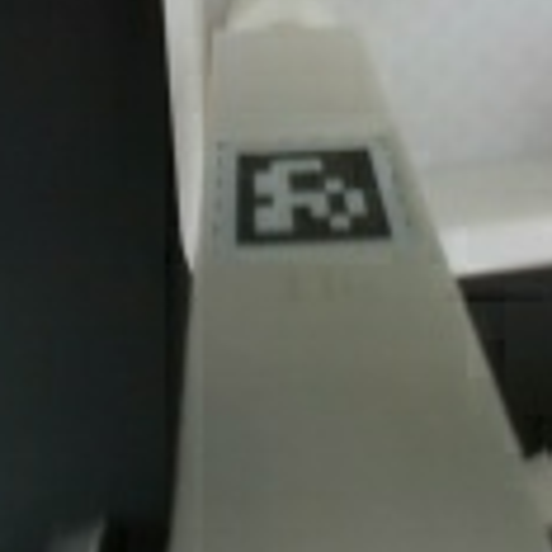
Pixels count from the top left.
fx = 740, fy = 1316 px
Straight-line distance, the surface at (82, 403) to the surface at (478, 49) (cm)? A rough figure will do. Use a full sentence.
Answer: The Euclidean distance from the surface at (82, 403) to the surface at (478, 49) measures 12 cm.
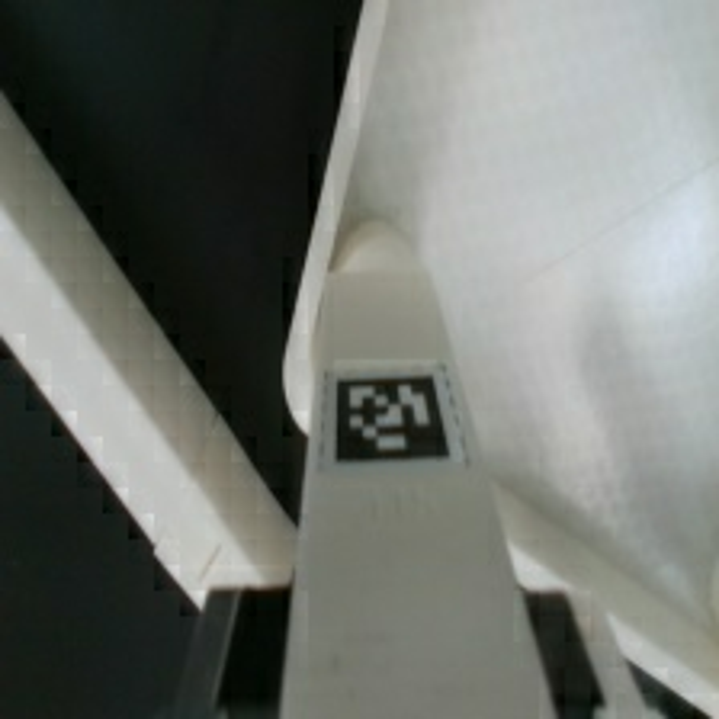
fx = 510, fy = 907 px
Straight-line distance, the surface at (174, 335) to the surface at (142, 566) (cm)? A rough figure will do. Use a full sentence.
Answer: The Euclidean distance from the surface at (174, 335) to the surface at (142, 566) measures 6 cm.
